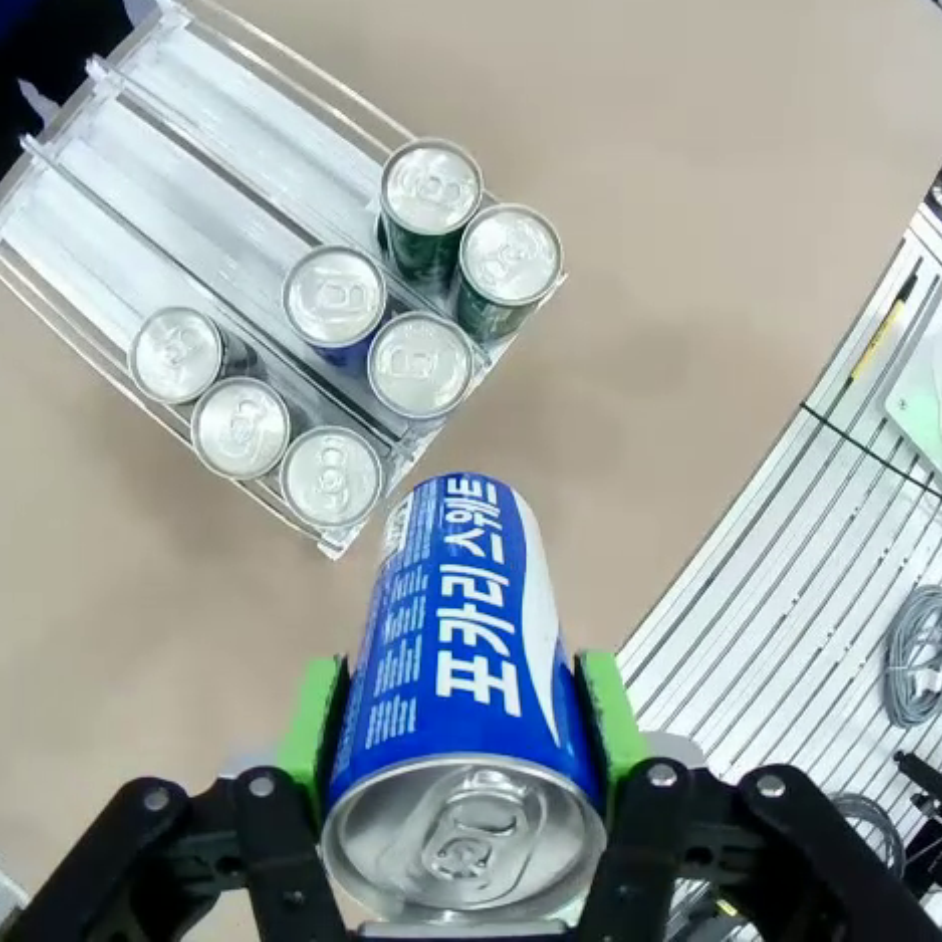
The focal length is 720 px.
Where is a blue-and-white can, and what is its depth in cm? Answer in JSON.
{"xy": [464, 792], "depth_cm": 10.2}
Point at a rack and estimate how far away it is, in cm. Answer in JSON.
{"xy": [209, 157], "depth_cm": 46.3}
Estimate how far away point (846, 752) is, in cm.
65.8
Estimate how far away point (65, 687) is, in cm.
46.7
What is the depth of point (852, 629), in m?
0.651
